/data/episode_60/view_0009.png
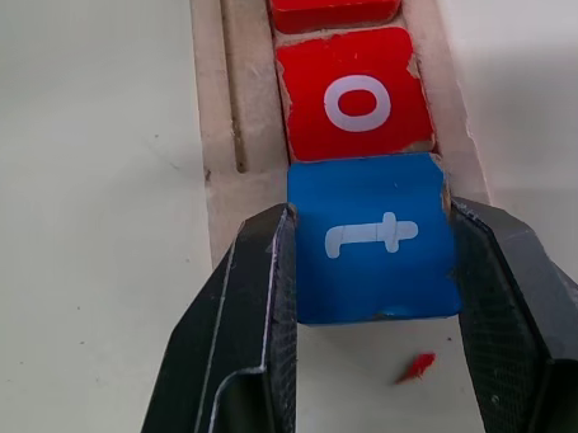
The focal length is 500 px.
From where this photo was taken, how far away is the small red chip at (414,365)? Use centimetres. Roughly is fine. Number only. 10
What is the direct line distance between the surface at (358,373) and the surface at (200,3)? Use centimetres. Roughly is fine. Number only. 10
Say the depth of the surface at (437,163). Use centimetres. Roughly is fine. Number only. 10
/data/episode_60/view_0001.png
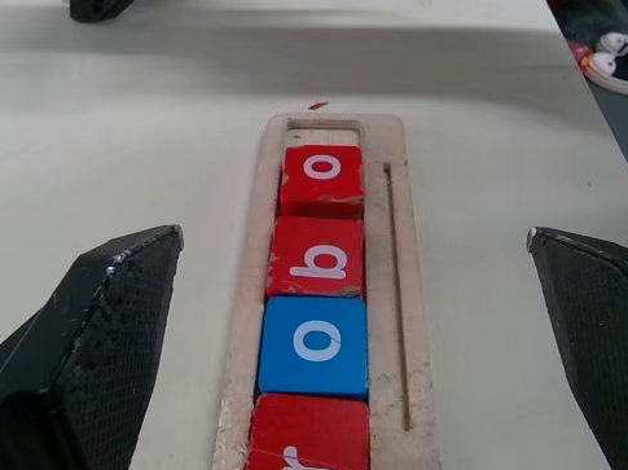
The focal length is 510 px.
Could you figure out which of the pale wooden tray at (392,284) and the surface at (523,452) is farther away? pale wooden tray at (392,284)
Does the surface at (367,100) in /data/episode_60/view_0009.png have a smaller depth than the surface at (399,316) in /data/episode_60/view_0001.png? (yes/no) Yes
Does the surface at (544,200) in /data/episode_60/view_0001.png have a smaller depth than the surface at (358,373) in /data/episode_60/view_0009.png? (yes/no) No
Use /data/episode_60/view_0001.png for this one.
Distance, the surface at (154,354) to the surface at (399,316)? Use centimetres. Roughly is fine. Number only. 9
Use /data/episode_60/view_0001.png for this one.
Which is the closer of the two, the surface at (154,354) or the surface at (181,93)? surface at (154,354)
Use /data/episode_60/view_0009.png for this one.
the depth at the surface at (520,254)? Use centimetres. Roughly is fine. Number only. 7
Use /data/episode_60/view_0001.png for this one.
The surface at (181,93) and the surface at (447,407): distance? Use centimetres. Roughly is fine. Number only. 18
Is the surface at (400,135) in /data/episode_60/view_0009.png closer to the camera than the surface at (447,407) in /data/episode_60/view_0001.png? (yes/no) Yes
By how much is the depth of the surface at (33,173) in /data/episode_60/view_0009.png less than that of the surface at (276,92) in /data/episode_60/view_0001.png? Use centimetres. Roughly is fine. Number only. 12
